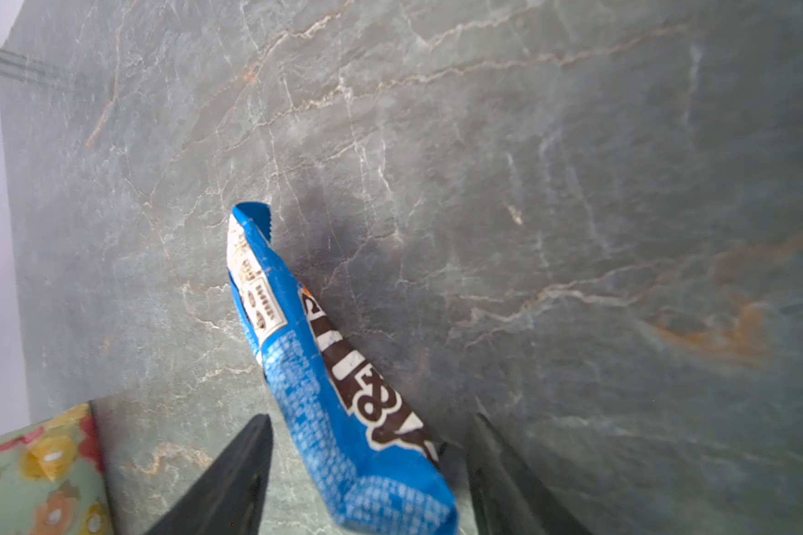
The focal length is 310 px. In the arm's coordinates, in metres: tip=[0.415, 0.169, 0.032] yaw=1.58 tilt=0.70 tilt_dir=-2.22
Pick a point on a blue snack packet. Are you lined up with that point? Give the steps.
Blue snack packet: at (318, 370)
Where the gripper would land if lowered straight down: (366, 434)
Offset right in the image: about -0.010 m
Offset up in the image: about 0.020 m
Image right, in the arm's axes = (cos(yaw), sin(yaw)) = (cos(1.58), sin(1.58)) = (-0.009, 1.000)
Image up, in the arm's axes = (-sin(yaw), cos(yaw)) = (-1.000, -0.009)
Move = offset right * image right + offset up * image up = -0.010 * (-0.009, 1.000) + 0.020 * (-1.000, -0.009) = (-0.020, -0.010) m
Target = tip + move = (0.415, 0.169) + (-0.020, -0.010) = (0.395, 0.159) m
Distance to move = sqrt((-0.020)^2 + (-0.010)^2) = 0.022 m
Lined up (within 0.02 m)? 0.022 >= 0.02, so no
